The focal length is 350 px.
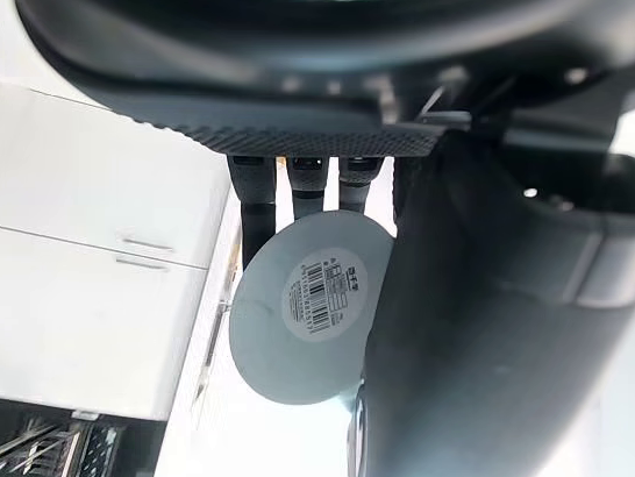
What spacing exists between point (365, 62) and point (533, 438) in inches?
2.41

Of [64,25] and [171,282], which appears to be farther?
[171,282]

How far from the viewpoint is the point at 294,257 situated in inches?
4.75

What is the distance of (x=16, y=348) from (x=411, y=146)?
1238mm

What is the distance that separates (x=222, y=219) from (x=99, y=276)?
38.4 centimetres

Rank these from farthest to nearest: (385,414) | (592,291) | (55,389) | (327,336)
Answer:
(55,389) > (327,336) > (385,414) > (592,291)

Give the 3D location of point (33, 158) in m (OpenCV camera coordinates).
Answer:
(-0.833, -0.233, 1.024)

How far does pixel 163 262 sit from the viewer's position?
3.451ft

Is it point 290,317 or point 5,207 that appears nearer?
point 290,317

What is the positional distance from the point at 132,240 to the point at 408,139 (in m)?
1.134

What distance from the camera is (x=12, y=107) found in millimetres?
1037

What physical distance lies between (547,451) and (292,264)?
83 mm

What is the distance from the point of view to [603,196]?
0.049 metres

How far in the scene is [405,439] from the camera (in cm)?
6.2

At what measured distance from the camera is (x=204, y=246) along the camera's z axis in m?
1.061

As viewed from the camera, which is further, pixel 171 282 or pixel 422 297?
pixel 171 282

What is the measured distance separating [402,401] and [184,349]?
1.060m

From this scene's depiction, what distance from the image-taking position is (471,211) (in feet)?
0.154

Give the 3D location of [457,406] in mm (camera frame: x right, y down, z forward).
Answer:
(22, 26, 54)

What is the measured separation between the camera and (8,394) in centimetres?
90.7

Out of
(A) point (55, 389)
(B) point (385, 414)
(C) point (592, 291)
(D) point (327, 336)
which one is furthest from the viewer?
(A) point (55, 389)

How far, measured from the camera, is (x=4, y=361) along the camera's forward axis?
92.0cm

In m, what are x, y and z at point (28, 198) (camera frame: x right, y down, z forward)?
(-0.831, -0.115, 1.004)
